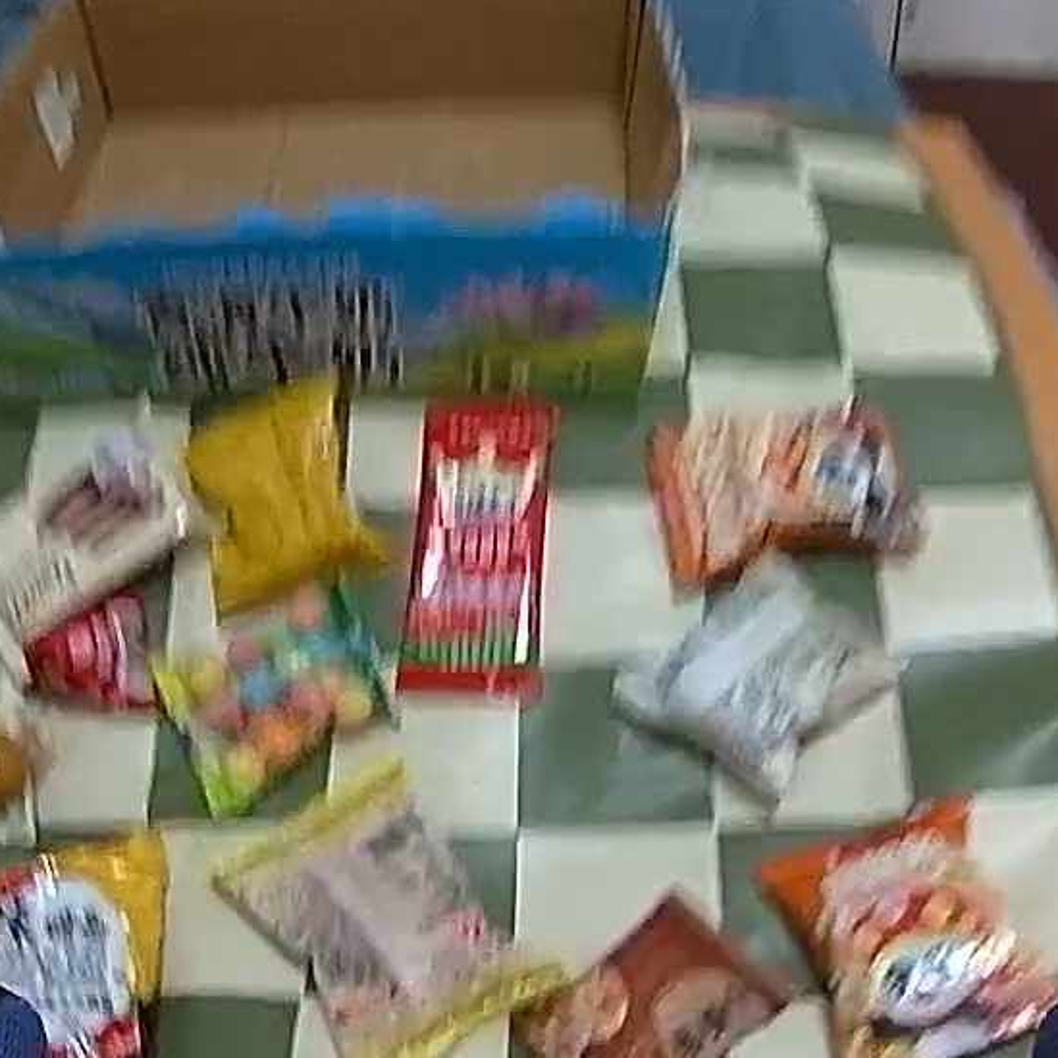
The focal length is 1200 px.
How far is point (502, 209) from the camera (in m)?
0.61
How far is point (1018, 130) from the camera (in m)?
1.93
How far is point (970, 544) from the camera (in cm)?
50.2
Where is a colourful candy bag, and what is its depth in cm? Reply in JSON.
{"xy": [278, 698], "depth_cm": 48.4}
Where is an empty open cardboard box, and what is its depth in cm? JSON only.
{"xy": [317, 120], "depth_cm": 66.4}
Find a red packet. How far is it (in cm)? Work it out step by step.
Pixel: (480, 544)
Edge pixels: (410, 543), (545, 552)
Span in the image = sqrt((545 - 410)**2 + (552 - 543)**2) = 135 px
Physical span ~ 5.8 cm
Distance = focal length * physical span / span in the image = 1200 * 5.8 / 135 = 51.6 cm
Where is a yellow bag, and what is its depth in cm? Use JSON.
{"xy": [278, 496], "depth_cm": 51.0}
